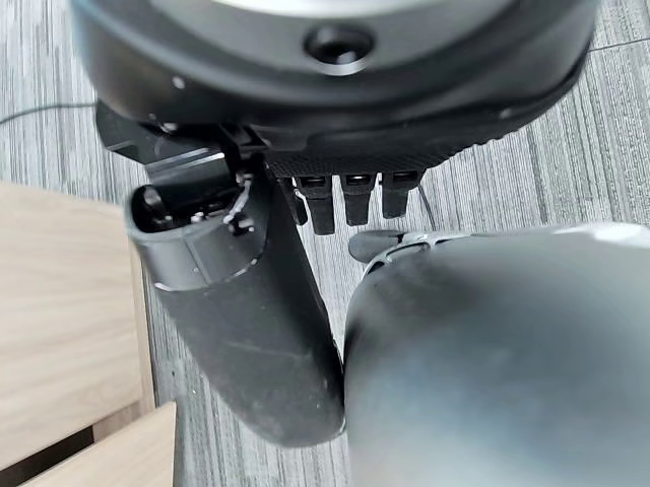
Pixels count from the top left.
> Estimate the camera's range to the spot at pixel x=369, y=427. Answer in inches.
From the lens, the spot at pixel x=369, y=427 is about 2.5 in away.
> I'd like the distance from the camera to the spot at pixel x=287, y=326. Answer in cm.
In this image, the depth of the spot at pixel x=287, y=326 is roughly 7.1 cm.
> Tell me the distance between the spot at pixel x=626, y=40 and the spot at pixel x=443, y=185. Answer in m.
The estimated distance from the spot at pixel x=443, y=185 to the spot at pixel x=626, y=40 is 0.374 m.
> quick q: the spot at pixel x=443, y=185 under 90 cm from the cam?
Yes.
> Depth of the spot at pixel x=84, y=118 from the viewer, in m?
Along the camera's viewing axis, the spot at pixel x=84, y=118 is 0.697 m out.
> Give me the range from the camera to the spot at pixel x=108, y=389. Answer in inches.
From the viewpoint of this photo, the spot at pixel x=108, y=389 is 22.6 in away.
